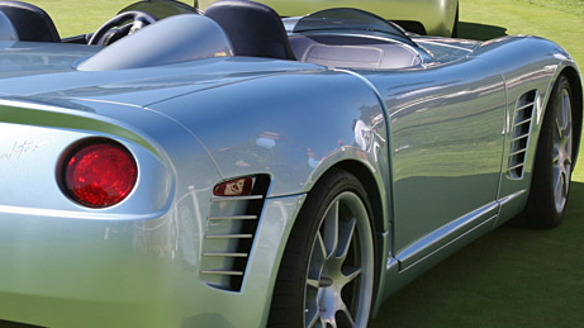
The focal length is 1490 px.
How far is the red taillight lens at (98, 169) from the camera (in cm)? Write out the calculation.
Opposite edges: (58, 174), (138, 174)
Actual size: about 18.8 cm
Size in the image = 138 - 58 = 80 px
Distance = focal length * actual size / size in the image = 1490 * 18.8 / 80 = 350.1 cm
